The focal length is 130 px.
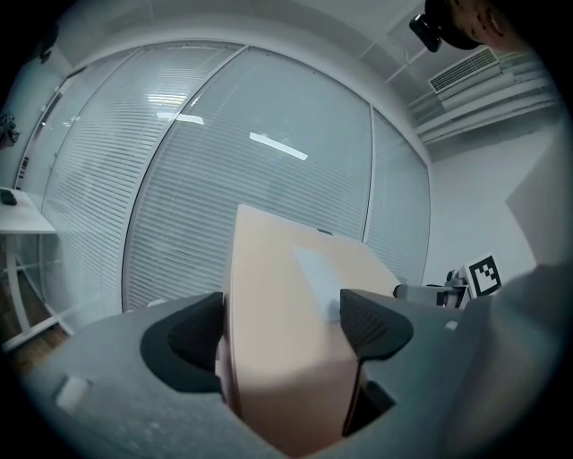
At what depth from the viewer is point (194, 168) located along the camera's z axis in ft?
1.49

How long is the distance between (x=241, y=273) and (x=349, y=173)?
2.580ft

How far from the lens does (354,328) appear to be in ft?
0.22

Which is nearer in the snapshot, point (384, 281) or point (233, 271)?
point (233, 271)

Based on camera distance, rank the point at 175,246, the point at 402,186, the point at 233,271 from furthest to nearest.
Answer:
the point at 402,186 → the point at 175,246 → the point at 233,271

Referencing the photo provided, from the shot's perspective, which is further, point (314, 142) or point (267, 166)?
point (314, 142)

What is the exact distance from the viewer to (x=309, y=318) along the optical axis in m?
0.09

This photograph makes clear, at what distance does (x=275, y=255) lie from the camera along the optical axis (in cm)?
11.2

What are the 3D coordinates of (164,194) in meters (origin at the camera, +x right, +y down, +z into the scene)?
(-0.481, -0.134, 0.415)

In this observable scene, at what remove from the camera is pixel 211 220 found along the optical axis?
1.559 ft

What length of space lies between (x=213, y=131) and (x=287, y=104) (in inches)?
16.87

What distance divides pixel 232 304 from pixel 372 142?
3.787 ft

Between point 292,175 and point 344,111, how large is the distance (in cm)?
68.8

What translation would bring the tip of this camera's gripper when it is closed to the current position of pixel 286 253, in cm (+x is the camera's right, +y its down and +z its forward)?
(-0.8, -3.1, 0.8)

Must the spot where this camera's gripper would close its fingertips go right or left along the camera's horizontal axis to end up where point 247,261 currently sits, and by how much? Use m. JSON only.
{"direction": "left", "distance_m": 0.038}

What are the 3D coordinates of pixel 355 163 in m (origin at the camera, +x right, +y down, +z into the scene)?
(0.411, -0.384, 0.707)

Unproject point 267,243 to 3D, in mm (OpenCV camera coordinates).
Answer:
(-17, 14, 118)

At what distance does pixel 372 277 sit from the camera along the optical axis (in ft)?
0.47

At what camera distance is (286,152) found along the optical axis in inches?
22.69

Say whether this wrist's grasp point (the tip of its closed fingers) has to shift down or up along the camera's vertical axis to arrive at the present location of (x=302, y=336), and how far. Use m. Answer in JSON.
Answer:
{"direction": "down", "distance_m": 0.018}

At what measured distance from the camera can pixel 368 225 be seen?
2.302ft

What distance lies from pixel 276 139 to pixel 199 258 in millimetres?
610

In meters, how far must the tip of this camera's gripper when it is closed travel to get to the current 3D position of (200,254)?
0.48

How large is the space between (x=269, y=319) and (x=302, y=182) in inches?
23.19

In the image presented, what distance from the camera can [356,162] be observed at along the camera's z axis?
71.0 cm

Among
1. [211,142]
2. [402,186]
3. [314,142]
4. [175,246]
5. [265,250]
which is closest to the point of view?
[265,250]
